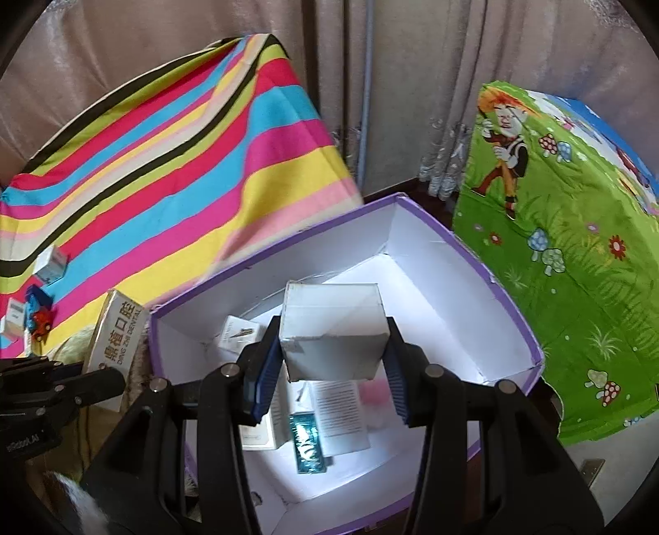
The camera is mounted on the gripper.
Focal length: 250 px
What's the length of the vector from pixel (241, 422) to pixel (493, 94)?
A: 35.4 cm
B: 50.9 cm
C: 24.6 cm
B
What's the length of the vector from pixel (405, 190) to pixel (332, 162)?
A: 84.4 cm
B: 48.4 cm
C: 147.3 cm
A
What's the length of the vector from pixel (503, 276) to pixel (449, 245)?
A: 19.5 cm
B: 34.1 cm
B
